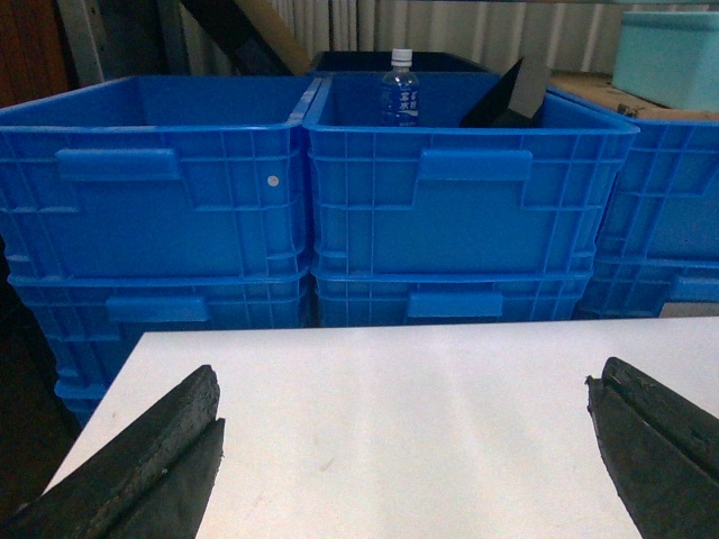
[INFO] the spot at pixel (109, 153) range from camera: 392 mm
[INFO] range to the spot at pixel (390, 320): 519 mm
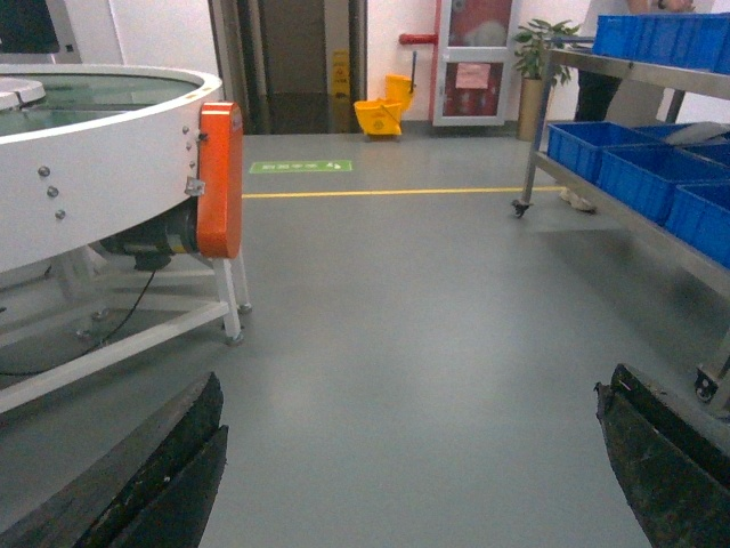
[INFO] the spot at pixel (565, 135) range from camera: 2220 mm
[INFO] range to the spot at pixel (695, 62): 1537 mm
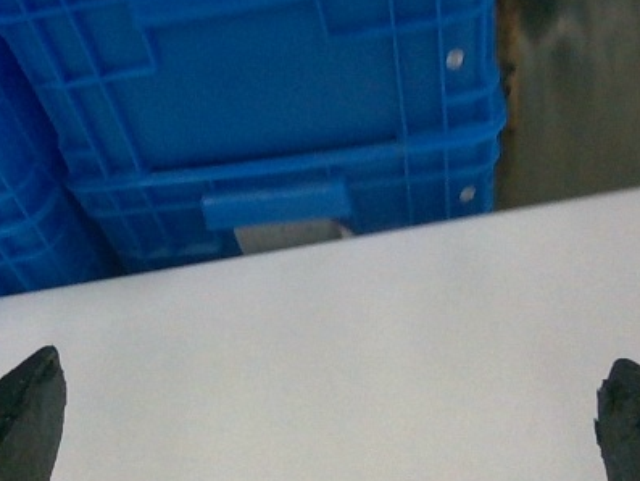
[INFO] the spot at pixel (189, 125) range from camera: 427 mm
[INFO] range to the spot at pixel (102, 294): 448 mm
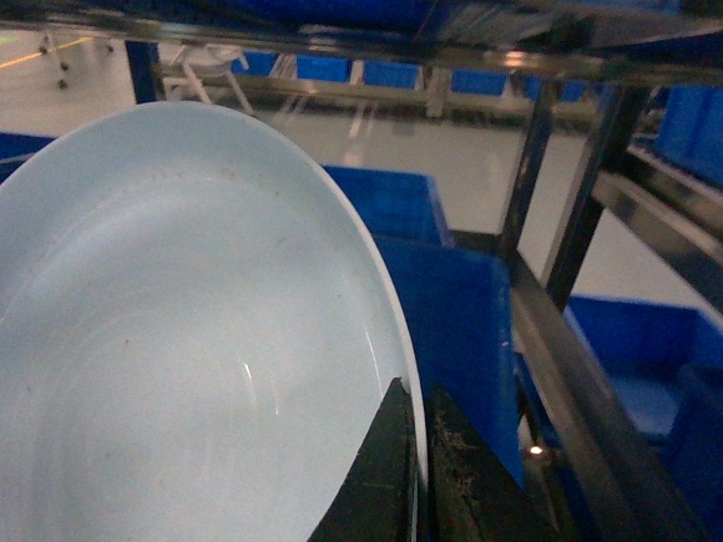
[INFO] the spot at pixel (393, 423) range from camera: 82 mm
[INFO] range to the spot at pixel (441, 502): 77 mm
